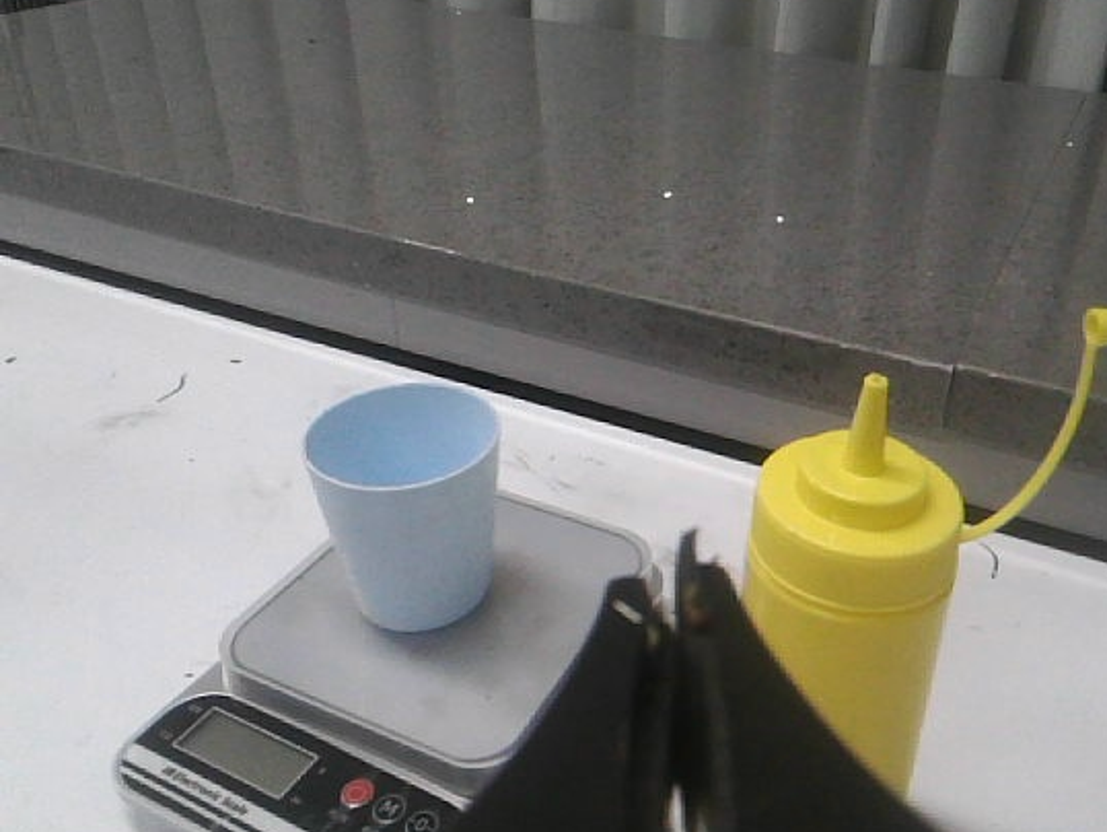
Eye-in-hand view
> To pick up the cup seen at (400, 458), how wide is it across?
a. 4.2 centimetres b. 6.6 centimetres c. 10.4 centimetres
b. 6.6 centimetres
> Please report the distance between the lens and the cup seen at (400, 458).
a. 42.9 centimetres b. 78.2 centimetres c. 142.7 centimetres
a. 42.9 centimetres
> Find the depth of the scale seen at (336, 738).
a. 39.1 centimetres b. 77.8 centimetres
a. 39.1 centimetres
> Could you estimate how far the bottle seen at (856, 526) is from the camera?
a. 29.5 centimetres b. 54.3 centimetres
a. 29.5 centimetres
